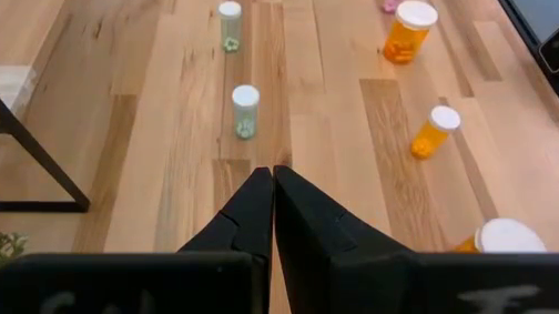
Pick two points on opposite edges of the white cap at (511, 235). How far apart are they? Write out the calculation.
Real size ≈ 4.4 cm
Edges: (476, 235), (537, 235)
Size in the image = 537 - 476 = 61 px
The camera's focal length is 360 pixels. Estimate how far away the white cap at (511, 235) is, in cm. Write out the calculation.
Distance = focal length * real size / size in the image = 360 * 4.4 / 61 = 26.0 cm
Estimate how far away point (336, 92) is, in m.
0.429
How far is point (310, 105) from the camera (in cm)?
41.8
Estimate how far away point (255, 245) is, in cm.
6.1
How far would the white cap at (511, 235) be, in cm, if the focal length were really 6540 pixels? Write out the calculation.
Distance = focal length * real size / size in the image = 6540 * 4.4 / 61 = 471.7 cm
